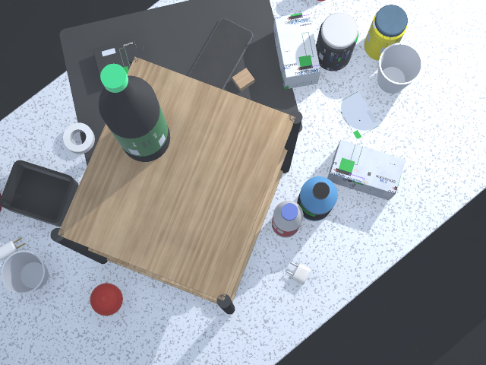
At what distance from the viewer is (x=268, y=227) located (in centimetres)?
160.8

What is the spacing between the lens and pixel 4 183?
1.627 metres

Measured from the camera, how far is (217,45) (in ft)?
5.474

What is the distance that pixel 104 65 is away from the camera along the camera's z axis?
1640 millimetres

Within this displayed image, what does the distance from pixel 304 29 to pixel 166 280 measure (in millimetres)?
570

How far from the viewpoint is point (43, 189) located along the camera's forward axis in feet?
5.320

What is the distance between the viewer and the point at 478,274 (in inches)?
97.51

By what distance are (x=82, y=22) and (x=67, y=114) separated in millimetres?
1064

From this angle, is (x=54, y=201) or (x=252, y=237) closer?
(x=252, y=237)

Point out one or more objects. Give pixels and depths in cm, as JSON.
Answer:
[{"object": "cup", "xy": [399, 67], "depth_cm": 165.6}, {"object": "jar", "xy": [336, 41], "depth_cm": 153.0}]

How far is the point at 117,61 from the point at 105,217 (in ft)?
1.690

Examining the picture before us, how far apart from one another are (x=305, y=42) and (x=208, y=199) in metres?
0.507

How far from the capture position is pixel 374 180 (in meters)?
1.546

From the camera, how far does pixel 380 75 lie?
62.33 inches

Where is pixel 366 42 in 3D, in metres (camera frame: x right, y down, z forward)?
(0.248, -0.282, 1.639)

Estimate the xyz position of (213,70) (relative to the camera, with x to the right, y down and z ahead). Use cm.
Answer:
(-5.9, -22.8, 165.9)

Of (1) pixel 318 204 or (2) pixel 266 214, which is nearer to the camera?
(1) pixel 318 204

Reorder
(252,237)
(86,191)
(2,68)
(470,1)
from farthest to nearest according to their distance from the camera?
(2,68)
(470,1)
(252,237)
(86,191)
